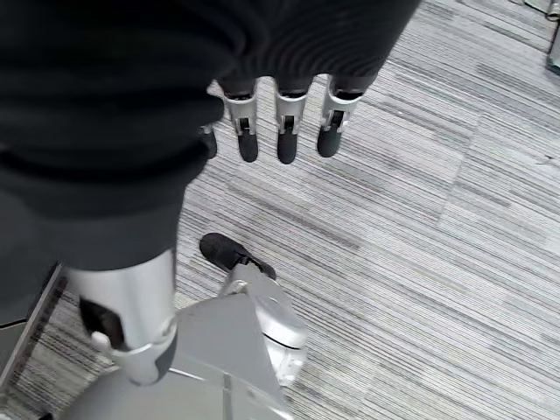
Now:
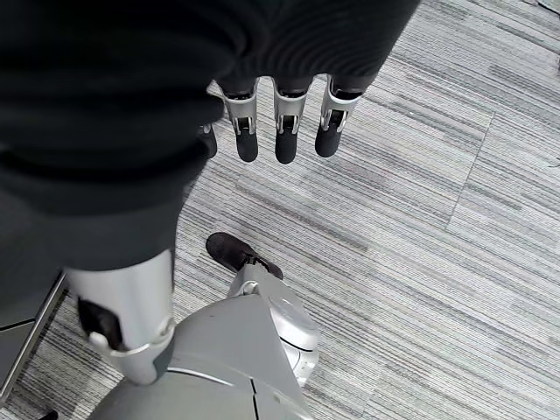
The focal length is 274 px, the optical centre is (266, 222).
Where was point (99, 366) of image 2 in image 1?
[94, 368]
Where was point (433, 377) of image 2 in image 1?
[427, 375]
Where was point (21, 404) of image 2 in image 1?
[16, 407]
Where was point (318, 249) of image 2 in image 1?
[311, 249]
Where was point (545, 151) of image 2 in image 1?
[533, 149]
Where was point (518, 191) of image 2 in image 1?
[507, 188]
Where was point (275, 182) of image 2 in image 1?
[267, 182]
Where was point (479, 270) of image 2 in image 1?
[469, 268]
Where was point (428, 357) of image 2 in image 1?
[421, 355]
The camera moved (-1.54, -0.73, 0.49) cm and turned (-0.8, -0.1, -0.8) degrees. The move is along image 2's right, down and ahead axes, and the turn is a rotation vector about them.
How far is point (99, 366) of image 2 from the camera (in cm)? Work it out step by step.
Match in image 1: (94, 368)
Lens distortion: small
Without the rotation = (94, 368) rotated by (0.8, 0.1, 0.8) degrees = (94, 361)
Parallax in x = 94 - 99 = -5 px, too small to triangulate
Depth by eye: about 55.5 cm
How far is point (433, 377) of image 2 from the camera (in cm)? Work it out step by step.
Match in image 1: (427, 375)
Lens distortion: small
Without the rotation = (427, 375) rotated by (0.8, 0.1, 0.8) degrees = (424, 372)
Parallax in x = 424 - 433 = -9 px, too small to triangulate
Depth by eye: about 53.2 cm
